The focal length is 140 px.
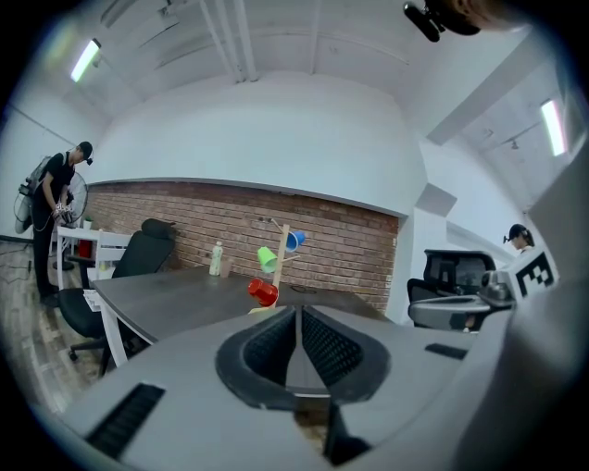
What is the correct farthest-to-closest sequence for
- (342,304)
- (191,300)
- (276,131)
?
(276,131) → (342,304) → (191,300)

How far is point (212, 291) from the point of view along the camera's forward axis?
576mm

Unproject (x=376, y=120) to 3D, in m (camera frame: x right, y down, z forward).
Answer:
(0.796, -1.124, 1.010)

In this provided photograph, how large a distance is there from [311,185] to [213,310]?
2.970 ft

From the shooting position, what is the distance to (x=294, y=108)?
1020 mm

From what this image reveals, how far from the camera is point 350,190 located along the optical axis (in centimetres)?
93.8

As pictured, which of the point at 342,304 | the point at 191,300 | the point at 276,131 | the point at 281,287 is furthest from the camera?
the point at 276,131

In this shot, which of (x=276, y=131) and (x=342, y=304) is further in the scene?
(x=276, y=131)

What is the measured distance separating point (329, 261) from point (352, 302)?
0.343m

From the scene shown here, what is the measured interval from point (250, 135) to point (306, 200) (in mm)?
727

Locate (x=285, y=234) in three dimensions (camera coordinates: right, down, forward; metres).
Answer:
(-0.030, -0.003, 0.467)

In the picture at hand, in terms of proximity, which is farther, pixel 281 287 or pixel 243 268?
pixel 243 268

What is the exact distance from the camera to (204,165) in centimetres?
96.5

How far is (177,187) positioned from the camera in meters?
1.092

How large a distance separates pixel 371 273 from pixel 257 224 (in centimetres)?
98.0

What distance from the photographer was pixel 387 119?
101.6 centimetres

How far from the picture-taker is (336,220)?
1054mm

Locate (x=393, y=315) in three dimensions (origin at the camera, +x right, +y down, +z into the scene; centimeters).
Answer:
(77.7, 63.2, 87.6)

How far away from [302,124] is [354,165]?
22.20 inches

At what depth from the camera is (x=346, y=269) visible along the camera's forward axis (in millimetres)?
1013

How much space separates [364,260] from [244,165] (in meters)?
1.188

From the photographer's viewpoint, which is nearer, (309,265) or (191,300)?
(191,300)

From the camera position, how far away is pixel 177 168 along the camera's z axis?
967mm
